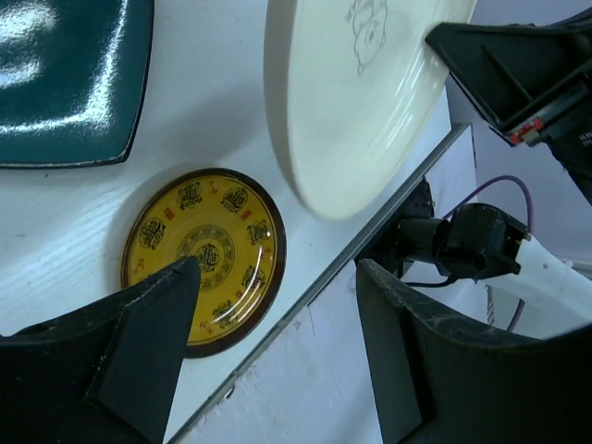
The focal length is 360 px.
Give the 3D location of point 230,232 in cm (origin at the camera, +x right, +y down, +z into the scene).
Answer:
(-5.0, 0.6, 31.1)

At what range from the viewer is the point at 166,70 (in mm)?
258

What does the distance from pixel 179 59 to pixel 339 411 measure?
448 mm

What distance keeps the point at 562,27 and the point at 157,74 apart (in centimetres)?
26.4

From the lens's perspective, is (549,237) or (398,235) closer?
(398,235)

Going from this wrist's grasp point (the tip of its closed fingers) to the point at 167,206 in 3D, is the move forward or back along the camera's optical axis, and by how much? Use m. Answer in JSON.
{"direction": "forward", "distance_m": 0.116}

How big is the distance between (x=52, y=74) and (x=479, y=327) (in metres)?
0.233

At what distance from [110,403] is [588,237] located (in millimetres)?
803

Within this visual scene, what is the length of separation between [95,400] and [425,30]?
0.871 feet

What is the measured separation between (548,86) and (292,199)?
0.723 ft

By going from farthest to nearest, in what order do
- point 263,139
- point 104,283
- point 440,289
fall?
point 440,289, point 263,139, point 104,283

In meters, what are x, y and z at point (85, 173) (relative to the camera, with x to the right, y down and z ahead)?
(-0.130, -0.033, 0.229)

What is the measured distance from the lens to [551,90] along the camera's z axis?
22.6 centimetres

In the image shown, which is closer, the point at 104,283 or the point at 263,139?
the point at 104,283

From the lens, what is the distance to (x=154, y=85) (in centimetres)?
25.3

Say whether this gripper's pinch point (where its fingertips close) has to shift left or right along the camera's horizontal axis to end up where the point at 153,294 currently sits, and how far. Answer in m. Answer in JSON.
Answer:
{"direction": "left", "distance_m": 0.033}

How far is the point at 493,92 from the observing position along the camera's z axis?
24.5cm

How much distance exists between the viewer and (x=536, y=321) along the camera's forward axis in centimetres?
60.2

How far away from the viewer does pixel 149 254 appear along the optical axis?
0.854 feet

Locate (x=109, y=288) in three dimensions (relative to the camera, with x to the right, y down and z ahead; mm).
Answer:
(-124, 43, 249)

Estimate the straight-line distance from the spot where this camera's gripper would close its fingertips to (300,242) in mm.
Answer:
232

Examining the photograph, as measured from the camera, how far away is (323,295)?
1.366ft

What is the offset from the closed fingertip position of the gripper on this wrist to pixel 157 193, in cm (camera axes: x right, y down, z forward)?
(-8.8, -3.9, 10.8)

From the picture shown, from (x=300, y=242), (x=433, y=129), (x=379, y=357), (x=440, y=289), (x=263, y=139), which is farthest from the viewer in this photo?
(x=440, y=289)

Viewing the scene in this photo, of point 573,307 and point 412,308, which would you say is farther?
point 573,307

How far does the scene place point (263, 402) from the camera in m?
0.370

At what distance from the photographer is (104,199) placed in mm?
239
